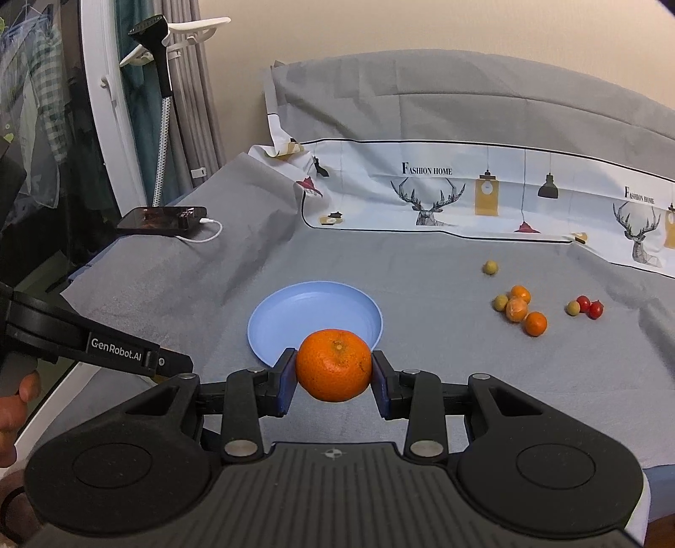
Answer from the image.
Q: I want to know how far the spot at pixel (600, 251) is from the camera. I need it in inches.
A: The spot at pixel (600, 251) sits about 21.3 inches away.
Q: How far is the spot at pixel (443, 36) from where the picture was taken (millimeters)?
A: About 657 millimeters from the camera.
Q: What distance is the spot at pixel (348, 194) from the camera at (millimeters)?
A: That's 799 millimeters.
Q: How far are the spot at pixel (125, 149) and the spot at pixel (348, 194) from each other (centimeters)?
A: Around 84.9 centimeters.
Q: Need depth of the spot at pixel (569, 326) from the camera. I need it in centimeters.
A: 42.1 centimeters.
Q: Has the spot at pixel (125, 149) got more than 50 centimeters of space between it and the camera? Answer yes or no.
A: Yes
